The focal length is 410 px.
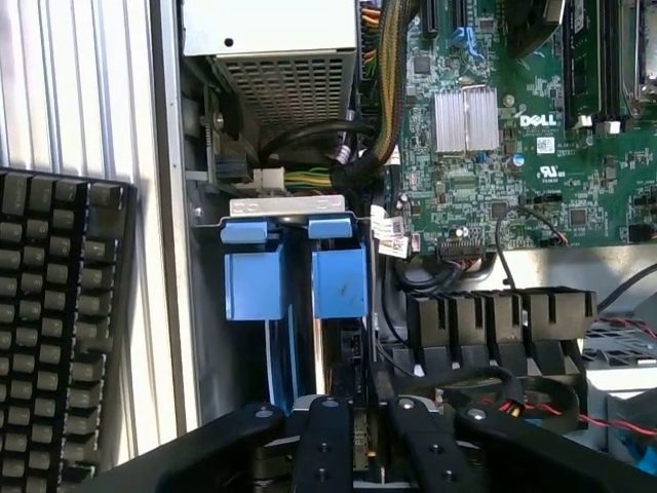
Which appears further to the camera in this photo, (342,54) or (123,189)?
(123,189)

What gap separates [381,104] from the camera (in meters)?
0.215

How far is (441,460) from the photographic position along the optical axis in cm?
7.9

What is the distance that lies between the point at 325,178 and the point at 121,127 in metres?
0.192

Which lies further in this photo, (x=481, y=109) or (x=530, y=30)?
(x=481, y=109)

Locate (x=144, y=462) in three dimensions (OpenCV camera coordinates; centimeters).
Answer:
(-3.7, 4.3, 8.1)

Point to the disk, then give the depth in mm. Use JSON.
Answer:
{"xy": [338, 278], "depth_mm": 156}

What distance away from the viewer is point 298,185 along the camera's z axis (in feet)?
0.720

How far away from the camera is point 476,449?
0.095 meters

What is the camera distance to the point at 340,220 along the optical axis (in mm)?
152

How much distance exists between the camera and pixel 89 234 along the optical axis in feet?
0.946

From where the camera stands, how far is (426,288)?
281 mm

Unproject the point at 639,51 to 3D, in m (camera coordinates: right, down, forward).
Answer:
(0.223, -0.143, 0.286)

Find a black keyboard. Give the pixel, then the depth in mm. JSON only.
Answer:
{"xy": [62, 330], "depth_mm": 283}

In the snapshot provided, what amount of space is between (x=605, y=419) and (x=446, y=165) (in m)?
0.183

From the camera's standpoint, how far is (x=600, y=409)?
217 mm

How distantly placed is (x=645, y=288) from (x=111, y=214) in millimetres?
396

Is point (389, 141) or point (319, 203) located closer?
point (319, 203)

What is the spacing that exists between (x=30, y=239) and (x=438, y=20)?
13.08 inches
